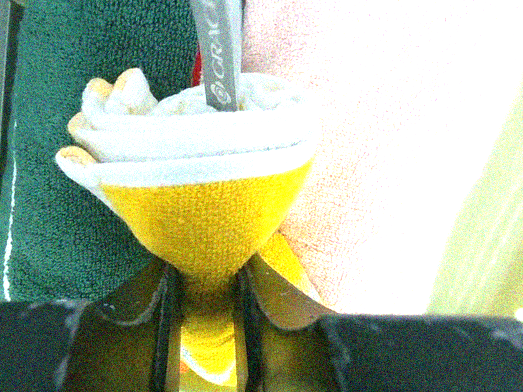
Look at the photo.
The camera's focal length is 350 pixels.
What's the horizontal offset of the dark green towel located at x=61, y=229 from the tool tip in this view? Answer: Around 0.063 meters left.
